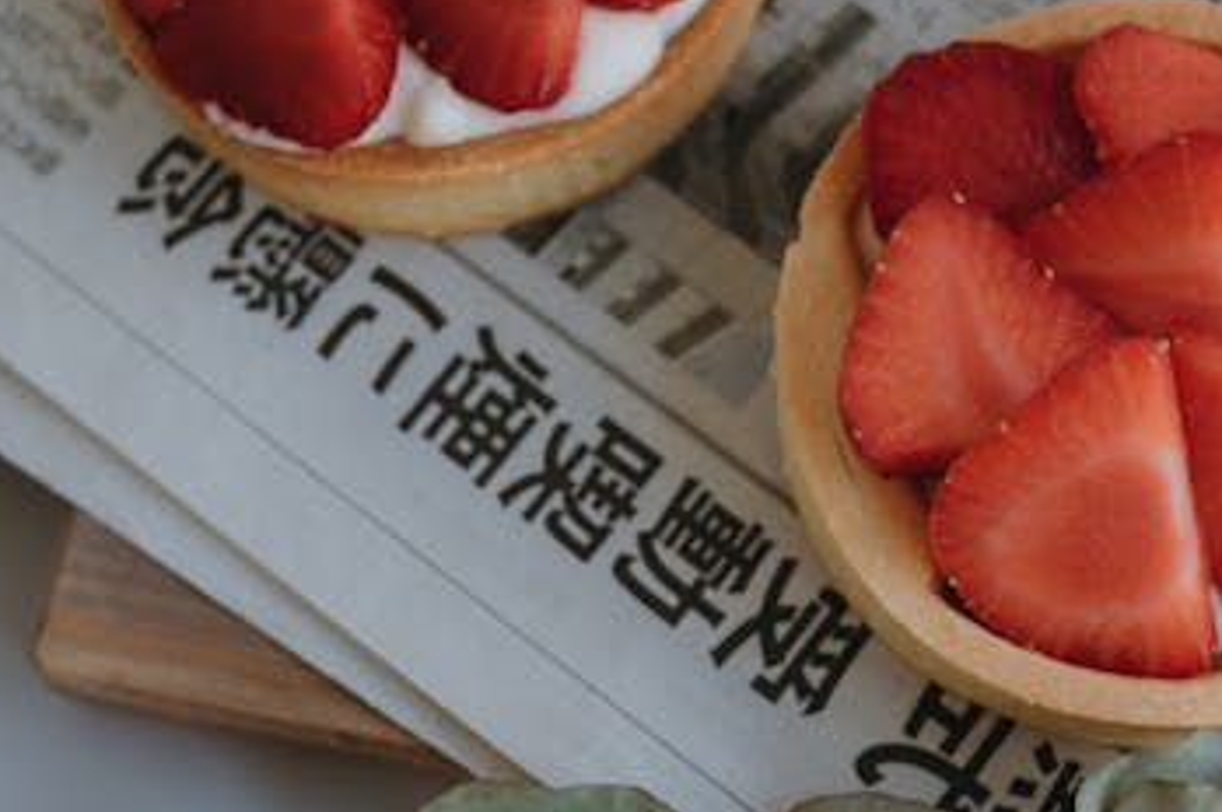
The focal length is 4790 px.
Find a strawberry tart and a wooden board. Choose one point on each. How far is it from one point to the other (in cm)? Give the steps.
Strawberry tart: at (1150, 365), depth ≈ 49.6 cm
Wooden board: at (190, 656), depth ≈ 53.9 cm
Difference in the image plane ≈ 11.0 cm
Depth difference = 53.9 - 49.6 = 4.3 cm
Straight-line distance = √(difference in the image plane² + depth difference²) = √(11.0² + 4.3²) = 11.8 cm
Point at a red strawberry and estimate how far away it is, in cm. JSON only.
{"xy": [1083, 523], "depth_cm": 49.7}
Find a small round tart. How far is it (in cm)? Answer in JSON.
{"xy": [894, 509], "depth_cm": 51.2}
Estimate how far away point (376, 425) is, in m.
0.549
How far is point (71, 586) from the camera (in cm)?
54.2
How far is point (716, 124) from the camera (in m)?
0.569
